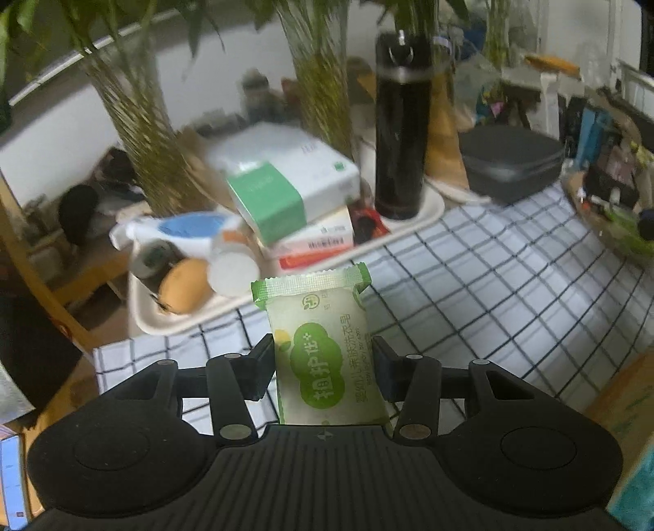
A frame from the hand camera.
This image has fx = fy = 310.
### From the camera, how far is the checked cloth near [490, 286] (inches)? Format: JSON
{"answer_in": 12.2}

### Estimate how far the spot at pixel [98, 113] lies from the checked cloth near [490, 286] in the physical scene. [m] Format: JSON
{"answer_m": 1.018}

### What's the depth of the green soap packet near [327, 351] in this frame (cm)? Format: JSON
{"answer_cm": 14.2}

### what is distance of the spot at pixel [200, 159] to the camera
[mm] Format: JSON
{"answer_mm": 384}

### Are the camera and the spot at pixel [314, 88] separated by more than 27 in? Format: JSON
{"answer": false}

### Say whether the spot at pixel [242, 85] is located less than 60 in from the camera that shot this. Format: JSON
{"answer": true}

